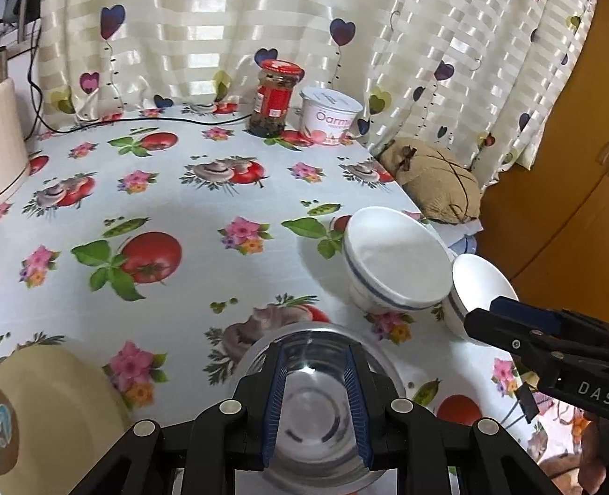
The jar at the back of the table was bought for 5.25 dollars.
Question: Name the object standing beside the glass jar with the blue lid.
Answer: The jar's lid is red, not blue; a white tub is beside it.

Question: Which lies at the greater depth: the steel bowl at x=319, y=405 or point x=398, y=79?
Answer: Point x=398, y=79

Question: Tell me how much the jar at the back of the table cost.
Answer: The jar cost 5.25 dollars.

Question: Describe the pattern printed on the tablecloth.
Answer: The tablecloth is printed with red tomatoes, green leaves and pink flowers.

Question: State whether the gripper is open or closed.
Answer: It is open.

